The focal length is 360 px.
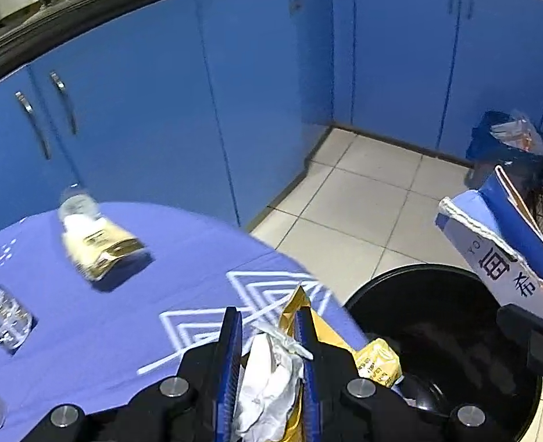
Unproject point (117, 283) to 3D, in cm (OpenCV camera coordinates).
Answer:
(-13.2, 5.3, 28.5)

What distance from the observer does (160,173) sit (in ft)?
2.318

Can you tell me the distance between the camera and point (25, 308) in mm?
269

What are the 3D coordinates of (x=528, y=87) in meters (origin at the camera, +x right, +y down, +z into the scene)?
(0.875, -0.465, 0.931)

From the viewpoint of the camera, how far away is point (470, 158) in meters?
1.086

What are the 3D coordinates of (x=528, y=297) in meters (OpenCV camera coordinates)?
(0.105, 0.030, 0.117)

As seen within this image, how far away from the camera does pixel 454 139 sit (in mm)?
1239

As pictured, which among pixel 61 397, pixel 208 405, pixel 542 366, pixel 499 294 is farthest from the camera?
pixel 61 397

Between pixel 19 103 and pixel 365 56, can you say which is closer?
pixel 19 103

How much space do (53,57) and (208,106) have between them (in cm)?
39.5

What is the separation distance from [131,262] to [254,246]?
0.111 metres

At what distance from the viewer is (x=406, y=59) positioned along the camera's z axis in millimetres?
1139

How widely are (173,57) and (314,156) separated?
865 mm

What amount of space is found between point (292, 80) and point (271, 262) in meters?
0.866

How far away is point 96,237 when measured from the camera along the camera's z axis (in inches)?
11.36

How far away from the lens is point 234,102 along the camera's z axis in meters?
0.840

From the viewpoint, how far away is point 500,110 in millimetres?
1049

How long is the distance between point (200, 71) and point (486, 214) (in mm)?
689

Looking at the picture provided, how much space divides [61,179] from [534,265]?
579 mm

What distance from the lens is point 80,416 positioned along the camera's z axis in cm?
6.1

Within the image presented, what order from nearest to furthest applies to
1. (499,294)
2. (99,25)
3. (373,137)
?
(499,294)
(99,25)
(373,137)

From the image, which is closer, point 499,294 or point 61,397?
point 499,294

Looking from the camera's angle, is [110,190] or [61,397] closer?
[61,397]
